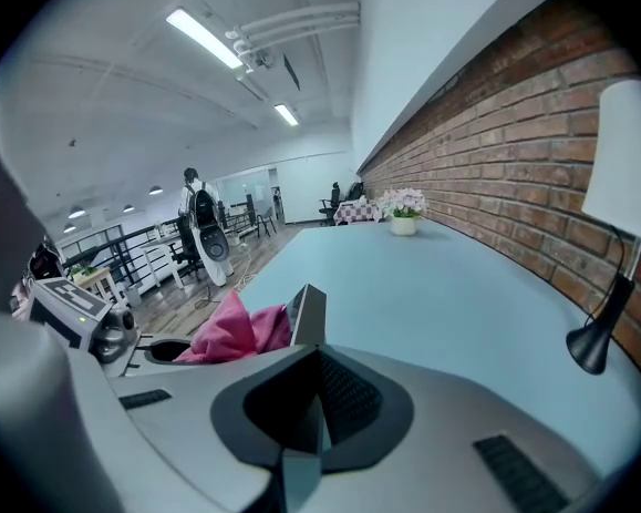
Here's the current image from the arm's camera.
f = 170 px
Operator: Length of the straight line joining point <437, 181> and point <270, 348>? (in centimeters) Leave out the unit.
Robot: 101.6
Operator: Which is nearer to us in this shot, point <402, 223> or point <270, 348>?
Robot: point <270, 348>
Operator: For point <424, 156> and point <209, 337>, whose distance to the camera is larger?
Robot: point <424, 156>
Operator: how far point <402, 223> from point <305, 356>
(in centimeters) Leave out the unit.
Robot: 66.7
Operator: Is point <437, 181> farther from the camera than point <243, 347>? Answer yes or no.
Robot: yes
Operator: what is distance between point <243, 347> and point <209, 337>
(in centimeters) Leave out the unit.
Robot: 3.2
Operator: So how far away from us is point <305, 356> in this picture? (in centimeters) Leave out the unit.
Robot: 9.4
